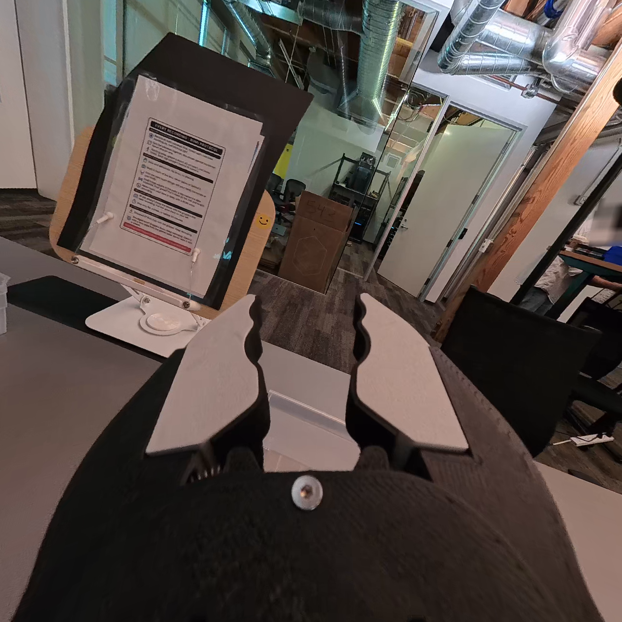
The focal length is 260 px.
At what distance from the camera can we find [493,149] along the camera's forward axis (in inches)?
130.63

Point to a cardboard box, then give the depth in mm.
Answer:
(316, 242), 2746 mm

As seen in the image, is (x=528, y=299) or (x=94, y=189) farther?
(x=528, y=299)

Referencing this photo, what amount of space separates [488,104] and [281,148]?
394.7 cm

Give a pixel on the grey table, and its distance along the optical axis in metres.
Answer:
(50, 387), 0.376 metres

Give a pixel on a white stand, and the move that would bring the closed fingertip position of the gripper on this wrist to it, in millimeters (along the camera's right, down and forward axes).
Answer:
[134,319], offset (-366, 26, 399)

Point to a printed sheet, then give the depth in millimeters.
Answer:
(175,188), 419 millimeters

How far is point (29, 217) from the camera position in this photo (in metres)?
2.251

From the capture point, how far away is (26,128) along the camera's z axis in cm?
244.0

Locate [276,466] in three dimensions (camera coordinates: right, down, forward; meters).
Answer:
(-0.051, 0.231, 0.390)

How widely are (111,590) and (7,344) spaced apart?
577 mm

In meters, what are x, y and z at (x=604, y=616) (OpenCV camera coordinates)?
(0.447, 0.465, 0.398)

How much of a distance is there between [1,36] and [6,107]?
491 mm

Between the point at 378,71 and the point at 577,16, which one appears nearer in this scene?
the point at 577,16

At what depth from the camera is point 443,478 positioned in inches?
2.19

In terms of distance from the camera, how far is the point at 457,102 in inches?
119.56

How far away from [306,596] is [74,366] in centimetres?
53.4

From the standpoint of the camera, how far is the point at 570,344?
767 millimetres

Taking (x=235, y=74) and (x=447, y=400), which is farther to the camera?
(x=235, y=74)

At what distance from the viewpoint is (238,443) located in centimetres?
6.9

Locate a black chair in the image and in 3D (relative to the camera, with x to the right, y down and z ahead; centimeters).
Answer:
(511,356), at (58.7, 13.4, 76.3)

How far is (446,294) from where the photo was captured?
4540 mm
